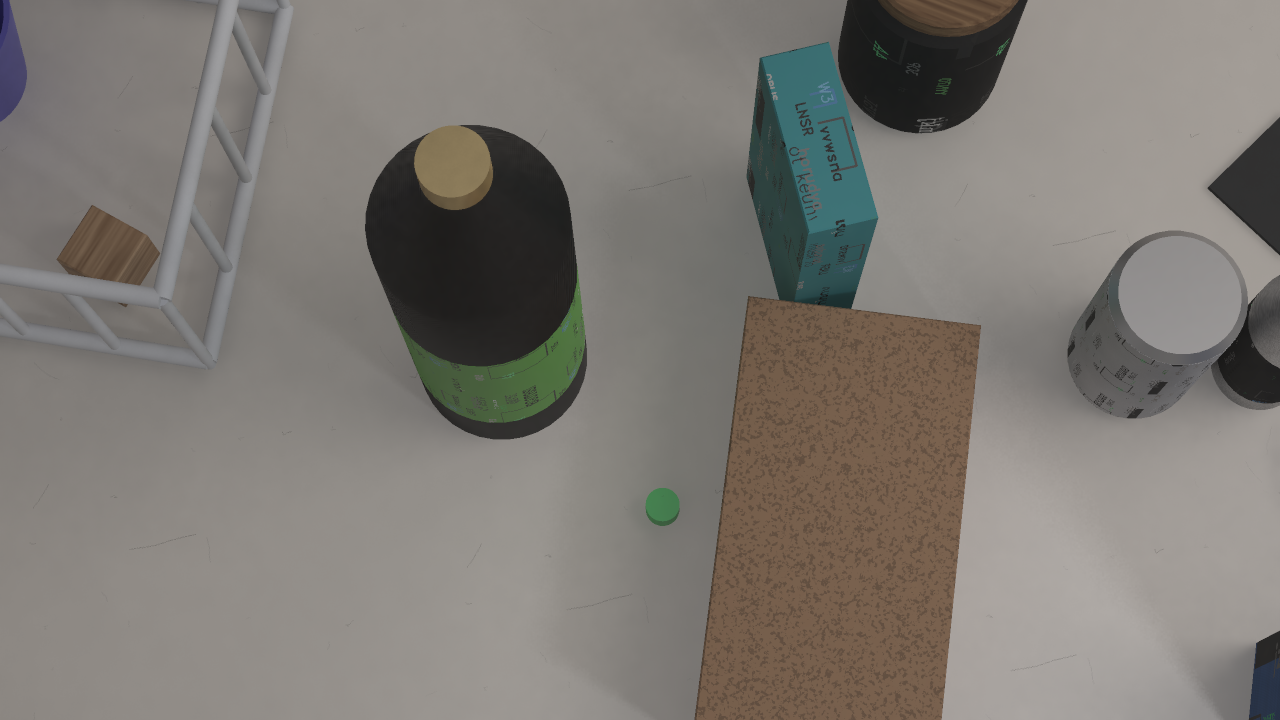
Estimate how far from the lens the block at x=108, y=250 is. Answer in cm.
That's 119.8 centimetres.
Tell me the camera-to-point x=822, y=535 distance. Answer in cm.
Around 112.9 centimetres.
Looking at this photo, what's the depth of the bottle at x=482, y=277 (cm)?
I'd say 96.3 centimetres.
